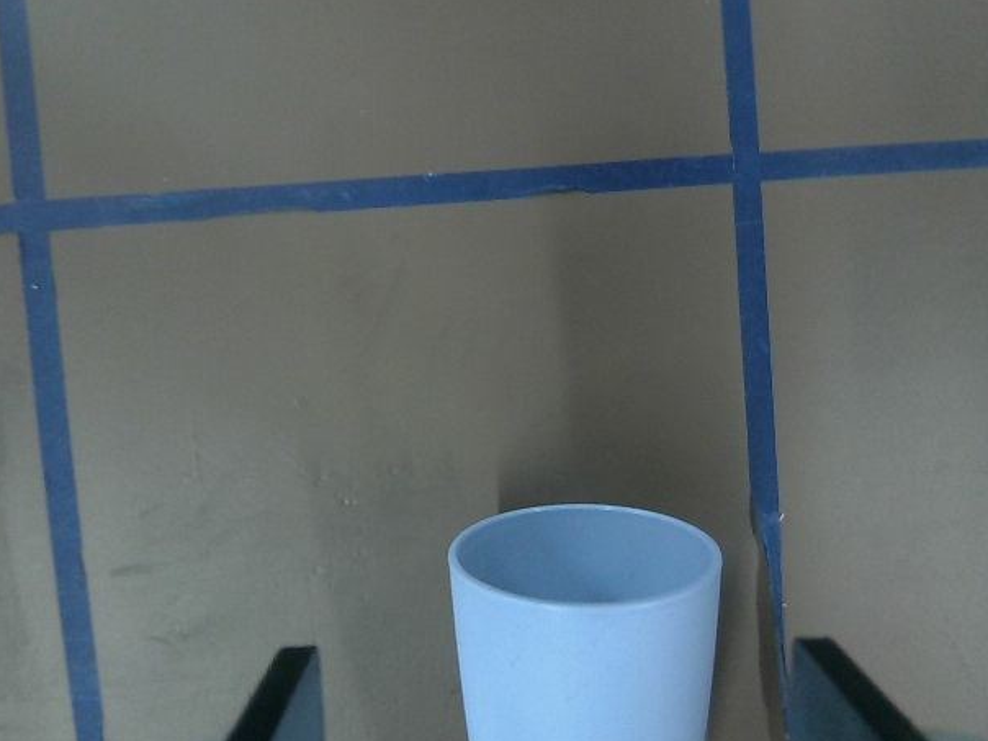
Distance from the fingertips to the cup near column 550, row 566: 9.7 cm.
